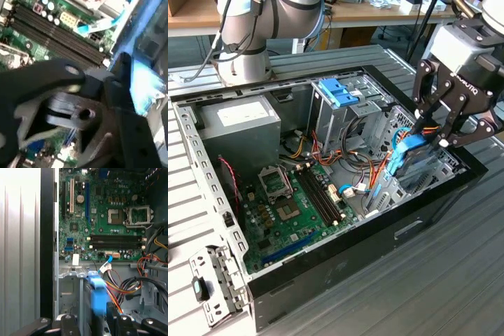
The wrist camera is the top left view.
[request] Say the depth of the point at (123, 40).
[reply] Approximately 22.0 cm
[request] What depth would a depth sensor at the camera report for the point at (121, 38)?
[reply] Approximately 22.2 cm
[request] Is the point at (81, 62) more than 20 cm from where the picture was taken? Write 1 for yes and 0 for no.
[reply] 1
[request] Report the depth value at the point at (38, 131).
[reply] Approximately 10.1 cm
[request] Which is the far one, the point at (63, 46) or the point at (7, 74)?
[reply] The point at (63, 46)
